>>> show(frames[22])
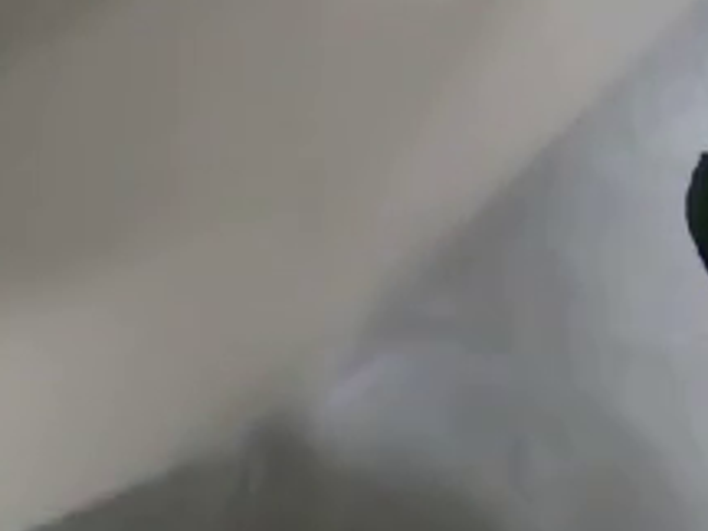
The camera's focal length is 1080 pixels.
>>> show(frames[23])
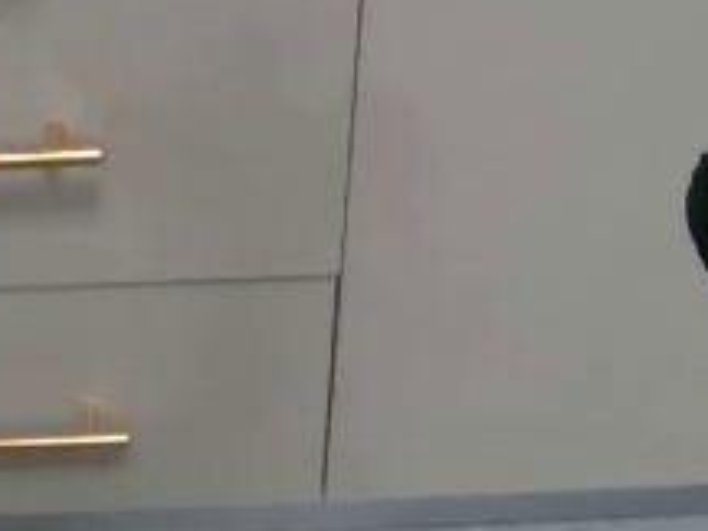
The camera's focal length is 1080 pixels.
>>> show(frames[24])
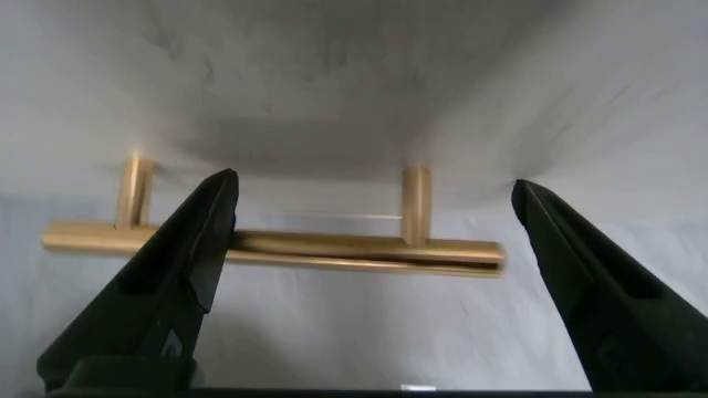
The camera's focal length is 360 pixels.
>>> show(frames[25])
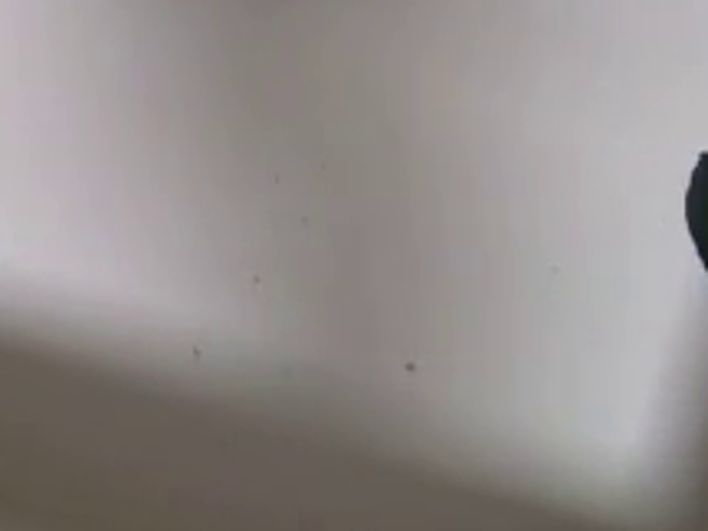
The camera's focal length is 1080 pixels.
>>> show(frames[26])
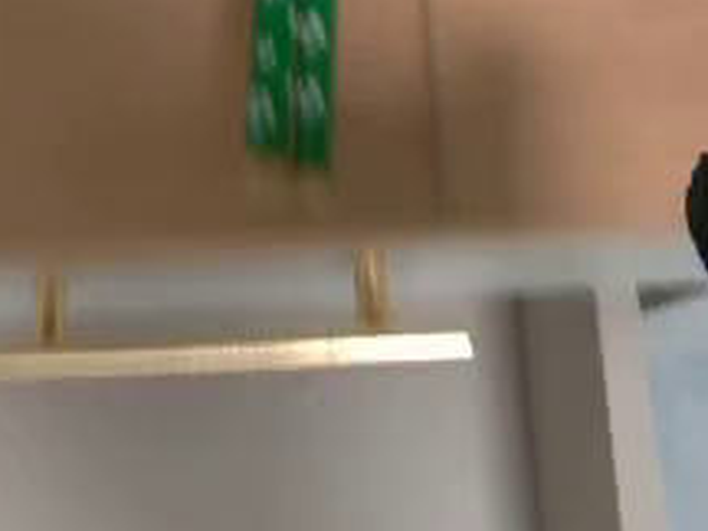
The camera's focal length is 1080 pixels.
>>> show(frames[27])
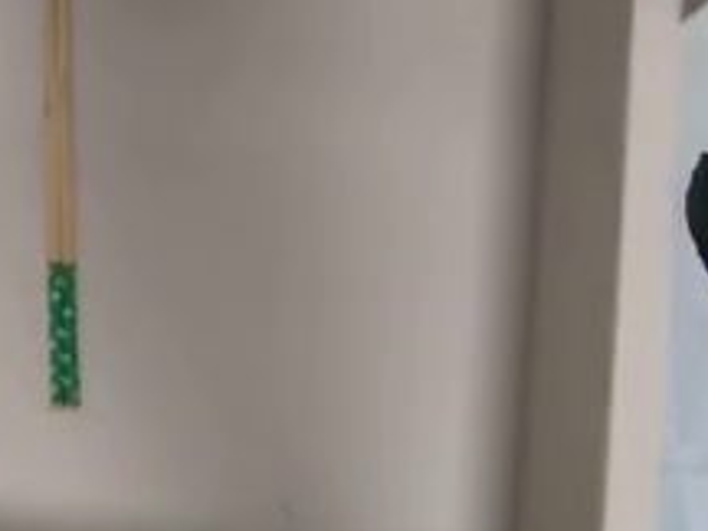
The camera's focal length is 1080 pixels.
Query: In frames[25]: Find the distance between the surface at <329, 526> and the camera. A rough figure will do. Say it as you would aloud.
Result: thirty-seven centimetres
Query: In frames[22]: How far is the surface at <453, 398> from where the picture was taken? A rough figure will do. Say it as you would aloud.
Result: seventy-one centimetres
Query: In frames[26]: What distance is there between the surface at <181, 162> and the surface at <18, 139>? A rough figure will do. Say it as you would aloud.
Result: three centimetres
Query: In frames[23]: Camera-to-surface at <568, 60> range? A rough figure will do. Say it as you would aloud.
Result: fifty-eight centimetres
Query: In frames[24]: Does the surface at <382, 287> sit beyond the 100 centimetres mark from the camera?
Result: no
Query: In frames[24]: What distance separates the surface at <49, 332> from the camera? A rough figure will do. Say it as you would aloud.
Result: fifty-three centimetres
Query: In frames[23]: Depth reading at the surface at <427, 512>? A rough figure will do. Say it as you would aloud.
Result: eighty-six centimetres
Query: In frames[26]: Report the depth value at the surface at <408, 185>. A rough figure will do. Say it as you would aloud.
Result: twenty centimetres
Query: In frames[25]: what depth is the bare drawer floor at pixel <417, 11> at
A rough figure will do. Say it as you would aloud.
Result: thirty-six centimetres
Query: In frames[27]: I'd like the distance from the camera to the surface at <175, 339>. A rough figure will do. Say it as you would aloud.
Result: fifty-three centimetres
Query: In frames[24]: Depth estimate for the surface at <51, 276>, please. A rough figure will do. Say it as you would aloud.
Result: fifty-four centimetres
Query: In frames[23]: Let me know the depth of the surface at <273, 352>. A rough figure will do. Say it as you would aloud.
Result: seventy centimetres
